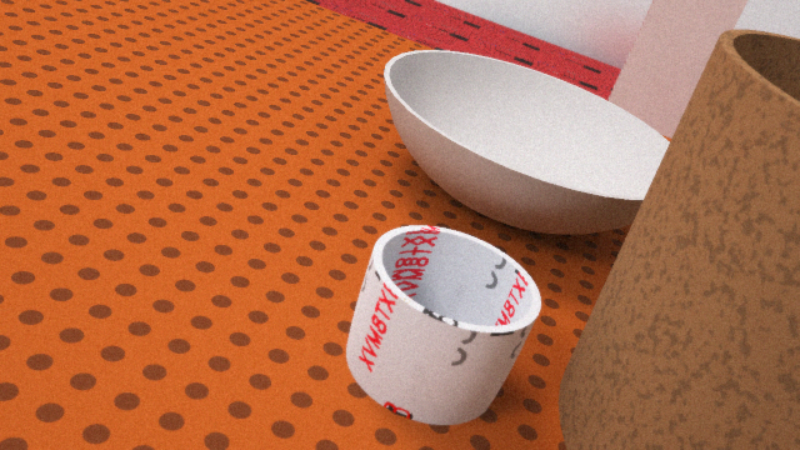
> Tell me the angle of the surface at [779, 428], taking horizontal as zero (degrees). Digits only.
88
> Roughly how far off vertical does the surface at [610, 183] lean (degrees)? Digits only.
48
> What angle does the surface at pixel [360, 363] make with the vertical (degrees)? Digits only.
4
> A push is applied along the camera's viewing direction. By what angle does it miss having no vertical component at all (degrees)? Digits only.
29
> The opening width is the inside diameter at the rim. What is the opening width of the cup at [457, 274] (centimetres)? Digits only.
5.7
